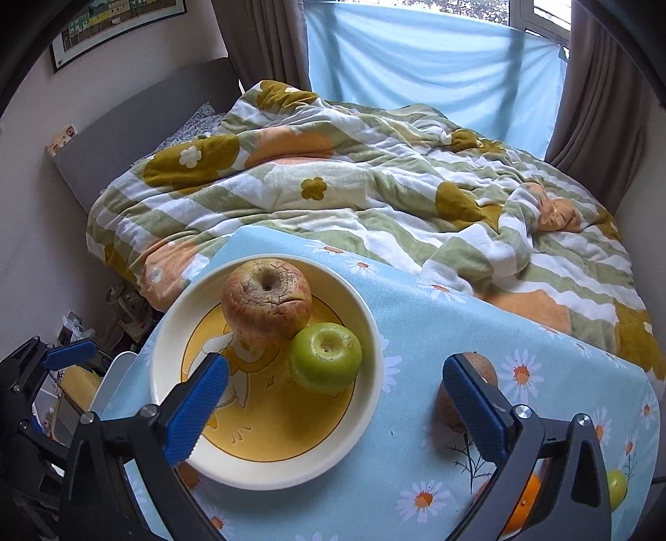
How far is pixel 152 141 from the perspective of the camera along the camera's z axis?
2.596 feet

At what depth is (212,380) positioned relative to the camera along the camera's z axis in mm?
93

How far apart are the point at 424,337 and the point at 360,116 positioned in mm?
725

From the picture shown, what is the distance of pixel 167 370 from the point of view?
18.7 centimetres

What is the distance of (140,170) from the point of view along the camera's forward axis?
0.585m

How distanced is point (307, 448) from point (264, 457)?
0.114 ft

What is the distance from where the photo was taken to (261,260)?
0.193m

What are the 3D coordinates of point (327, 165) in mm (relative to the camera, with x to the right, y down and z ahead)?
(-16, -309, 613)

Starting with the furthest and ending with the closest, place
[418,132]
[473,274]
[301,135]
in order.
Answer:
1. [418,132]
2. [301,135]
3. [473,274]

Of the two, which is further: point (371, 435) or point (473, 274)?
point (473, 274)

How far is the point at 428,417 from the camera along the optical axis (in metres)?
0.173

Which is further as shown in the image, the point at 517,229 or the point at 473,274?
the point at 517,229

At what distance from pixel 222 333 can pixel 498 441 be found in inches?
8.97

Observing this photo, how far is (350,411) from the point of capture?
0.550 ft

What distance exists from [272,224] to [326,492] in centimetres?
55.1

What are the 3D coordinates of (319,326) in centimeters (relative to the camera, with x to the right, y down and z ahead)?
(-1.0, 2.9, 17.2)

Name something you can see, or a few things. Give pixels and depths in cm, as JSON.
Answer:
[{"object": "small green apple", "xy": [326, 356], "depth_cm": 15.8}, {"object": "cream duck-print bowl", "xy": [305, 431], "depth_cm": 16.9}, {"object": "brown round fruit", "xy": [485, 366], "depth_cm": 16.1}, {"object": "wrinkled reddish apple", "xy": [266, 298], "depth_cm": 16.9}]

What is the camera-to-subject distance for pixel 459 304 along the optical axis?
229 mm
